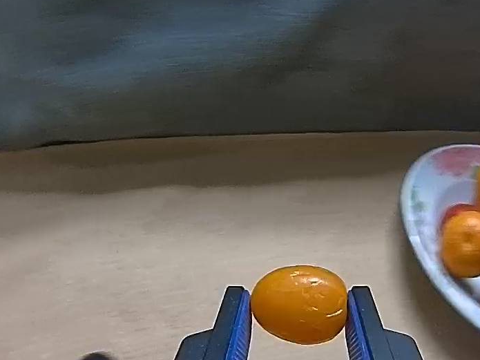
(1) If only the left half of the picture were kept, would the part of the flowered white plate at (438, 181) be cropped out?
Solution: Yes
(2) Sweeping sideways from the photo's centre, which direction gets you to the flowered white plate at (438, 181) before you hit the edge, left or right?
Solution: Right
